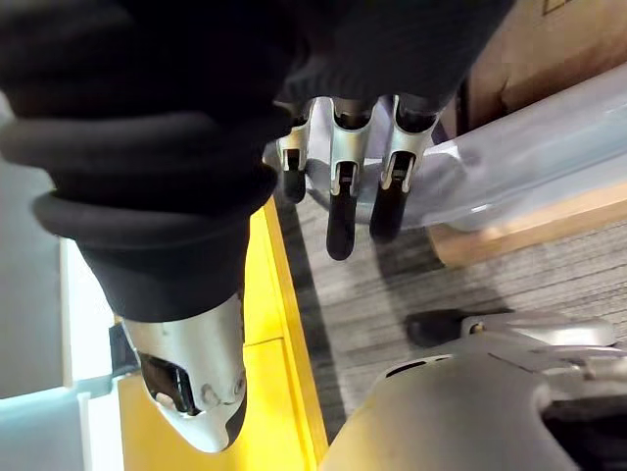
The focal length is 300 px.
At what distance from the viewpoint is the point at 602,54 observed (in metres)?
0.13

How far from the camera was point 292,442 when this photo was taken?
0.43 metres

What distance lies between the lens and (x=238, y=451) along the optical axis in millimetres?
459

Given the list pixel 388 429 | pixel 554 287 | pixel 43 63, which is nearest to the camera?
pixel 43 63

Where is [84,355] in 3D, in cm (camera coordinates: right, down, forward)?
(-68.9, 34.4, 92.5)

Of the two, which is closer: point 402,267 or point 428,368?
point 428,368

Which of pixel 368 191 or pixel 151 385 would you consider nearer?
pixel 151 385

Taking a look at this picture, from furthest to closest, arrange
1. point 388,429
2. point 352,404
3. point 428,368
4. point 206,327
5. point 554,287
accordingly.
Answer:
point 352,404 → point 554,287 → point 428,368 → point 388,429 → point 206,327

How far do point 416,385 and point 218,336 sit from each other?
2.77 inches

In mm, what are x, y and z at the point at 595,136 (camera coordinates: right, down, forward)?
(91, -34, 93)

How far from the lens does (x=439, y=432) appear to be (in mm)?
78

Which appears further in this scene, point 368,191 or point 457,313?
point 457,313

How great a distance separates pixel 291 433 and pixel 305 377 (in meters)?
0.08

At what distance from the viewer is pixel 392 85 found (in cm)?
6.1

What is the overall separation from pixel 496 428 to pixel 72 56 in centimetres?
10.9

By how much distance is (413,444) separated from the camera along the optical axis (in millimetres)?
79

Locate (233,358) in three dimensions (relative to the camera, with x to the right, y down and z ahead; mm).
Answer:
(-19, 29, 77)

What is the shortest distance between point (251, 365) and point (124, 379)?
12.98 inches

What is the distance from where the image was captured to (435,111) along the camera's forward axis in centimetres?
8.1

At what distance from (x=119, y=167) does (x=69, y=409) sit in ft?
3.77

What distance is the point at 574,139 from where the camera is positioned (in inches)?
3.71

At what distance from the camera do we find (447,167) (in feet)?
0.35

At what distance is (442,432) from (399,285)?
1.747ft
